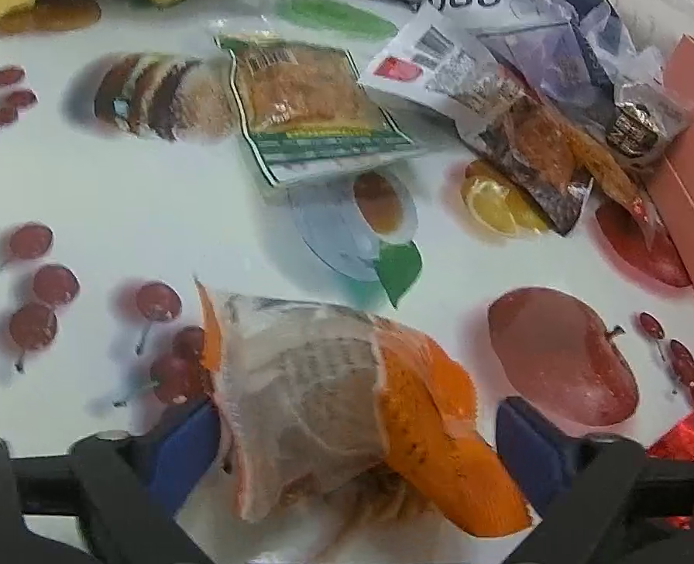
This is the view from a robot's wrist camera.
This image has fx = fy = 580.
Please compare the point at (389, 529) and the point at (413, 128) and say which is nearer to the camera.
The point at (389, 529)

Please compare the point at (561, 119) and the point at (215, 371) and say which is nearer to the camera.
The point at (215, 371)

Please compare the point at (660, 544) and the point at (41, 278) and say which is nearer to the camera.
The point at (660, 544)

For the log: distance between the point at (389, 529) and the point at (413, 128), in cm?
25.7 centimeters

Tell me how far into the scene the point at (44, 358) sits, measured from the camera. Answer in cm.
17.6 centimeters

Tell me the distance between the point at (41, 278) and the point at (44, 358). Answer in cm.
3.7 centimeters

